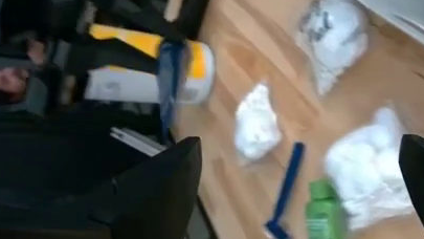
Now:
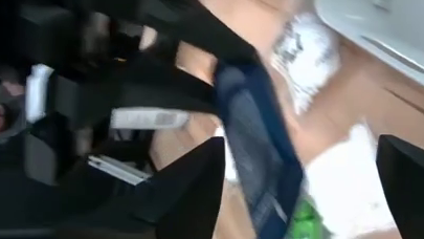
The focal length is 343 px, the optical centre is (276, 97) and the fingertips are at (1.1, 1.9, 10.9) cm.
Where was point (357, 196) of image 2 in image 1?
[380, 181]
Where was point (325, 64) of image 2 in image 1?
[352, 44]
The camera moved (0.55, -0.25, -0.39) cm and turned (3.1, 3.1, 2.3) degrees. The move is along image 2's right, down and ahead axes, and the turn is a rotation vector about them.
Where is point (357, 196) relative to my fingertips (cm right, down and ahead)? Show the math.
Match in image 1: (380, 181)
Lens distortion: small
Corrected for the turn = (380, 181) rotated by (-3.1, -3.1, -2.3) degrees = (365, 196)
Parallax in x = 365 − 357 = 8 px, too small to triangulate
Depth by eye ≈ 27.7 cm
Right of the camera = (x − centre x) × depth / focal length = (357 − 276) × 27.7 / 343 = 6.5 cm
Down from the camera = (y − centre y) × depth / focal length = (196 − 97) × 27.7 / 343 = 8.0 cm
From the fingertips = (right, down, depth) − fingertips = (6.5, 8.0, 27.7) − (1.1, 1.9, 10.9) = (5.4, 6.1, 16.8) cm
Is that point where the fingertips would close? no
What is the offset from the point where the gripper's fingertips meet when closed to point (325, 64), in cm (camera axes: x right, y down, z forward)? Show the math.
Match in image 1: (352, 44)
Lens distortion: small
Corrected for the turn = (352, 44) rotated by (-3.1, -3.1, -2.3) degrees = (331, 61)
Parallax in x = 331 − 325 = 6 px, too small to triangulate
Depth by eye ≈ 31.5 cm
Right of the camera = (x − centre x) × depth / focal length = (325 − 276) × 31.5 / 343 = 4.5 cm
Down from the camera = (y − centre y) × depth / focal length = (64 − 97) × 31.5 / 343 = -3.0 cm
From the fingertips = (right, down, depth) − fingertips = (4.5, -3.0, 31.5) − (1.1, 1.9, 10.9) = (3.4, -4.9, 20.6) cm
Is that point where the fingertips would close? no
